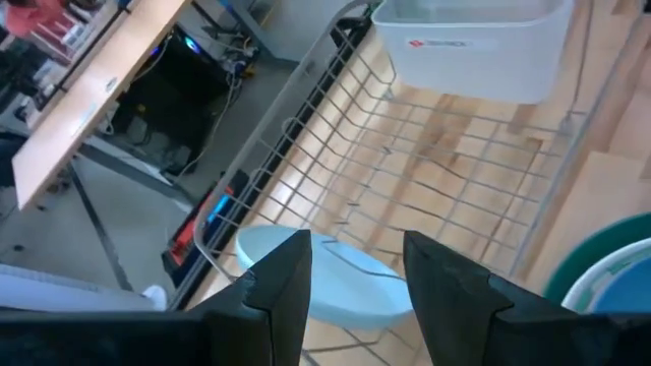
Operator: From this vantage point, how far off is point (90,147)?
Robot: 1.749 m
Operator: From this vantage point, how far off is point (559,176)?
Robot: 0.336 m
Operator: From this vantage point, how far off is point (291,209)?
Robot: 0.506 m
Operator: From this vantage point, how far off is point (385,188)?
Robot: 0.445 m
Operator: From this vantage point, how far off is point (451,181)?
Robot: 0.401 m
